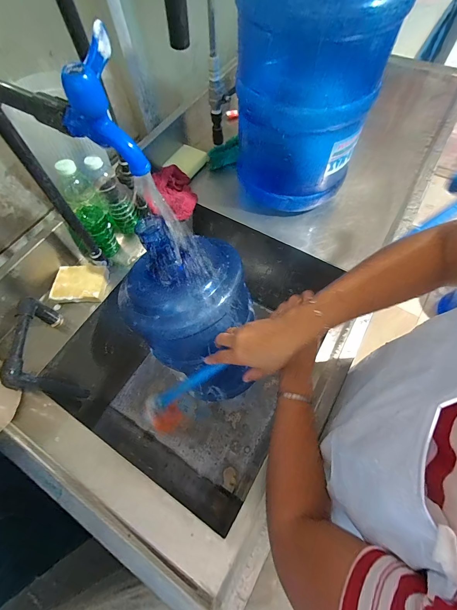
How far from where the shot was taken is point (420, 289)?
1.152ft

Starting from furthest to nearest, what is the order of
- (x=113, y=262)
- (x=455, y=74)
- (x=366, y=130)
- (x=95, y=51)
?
(x=455, y=74) > (x=366, y=130) > (x=113, y=262) > (x=95, y=51)

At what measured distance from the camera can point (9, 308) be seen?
0.537 meters

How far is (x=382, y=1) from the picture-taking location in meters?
0.351

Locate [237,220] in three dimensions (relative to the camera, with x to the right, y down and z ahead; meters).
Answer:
(0.021, -0.203, 0.665)

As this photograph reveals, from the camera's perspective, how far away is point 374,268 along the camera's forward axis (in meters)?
0.350

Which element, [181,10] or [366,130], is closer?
[181,10]

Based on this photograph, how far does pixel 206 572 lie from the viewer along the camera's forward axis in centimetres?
38.6

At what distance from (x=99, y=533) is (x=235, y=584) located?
0.671ft

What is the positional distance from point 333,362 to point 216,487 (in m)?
0.462

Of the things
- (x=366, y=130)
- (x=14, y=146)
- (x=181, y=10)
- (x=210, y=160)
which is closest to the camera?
(x=181, y=10)

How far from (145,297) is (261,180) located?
0.401 meters

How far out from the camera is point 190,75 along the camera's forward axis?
29.89 inches

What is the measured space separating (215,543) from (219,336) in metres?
0.294

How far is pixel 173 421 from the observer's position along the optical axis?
2.579 ft

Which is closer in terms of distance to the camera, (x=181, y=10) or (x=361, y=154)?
(x=181, y=10)

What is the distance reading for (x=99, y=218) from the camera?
0.555 m

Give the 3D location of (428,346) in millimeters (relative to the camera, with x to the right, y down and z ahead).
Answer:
(193, 40, 270)

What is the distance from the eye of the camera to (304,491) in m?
0.335

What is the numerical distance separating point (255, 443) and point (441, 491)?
0.648 meters

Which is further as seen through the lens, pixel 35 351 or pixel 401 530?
pixel 35 351

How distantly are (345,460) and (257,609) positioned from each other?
16.66 inches

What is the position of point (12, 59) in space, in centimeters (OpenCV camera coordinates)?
(-39.2, -44.4, 50.4)
